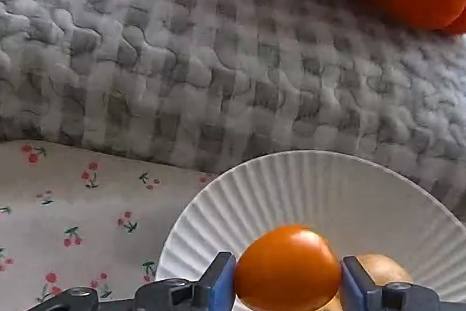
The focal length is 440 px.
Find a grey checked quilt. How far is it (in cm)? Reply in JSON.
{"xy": [69, 35], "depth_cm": 23.6}
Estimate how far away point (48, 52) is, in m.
0.229
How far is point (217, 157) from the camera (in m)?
0.280
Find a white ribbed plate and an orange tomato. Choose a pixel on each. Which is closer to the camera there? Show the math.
White ribbed plate: pixel (357, 203), depth ≈ 27.6 cm
Orange tomato: pixel (288, 272), depth ≈ 13.6 cm
Depths: 13.6 < 27.6
Closer to the camera: orange tomato
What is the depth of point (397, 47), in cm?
35.7
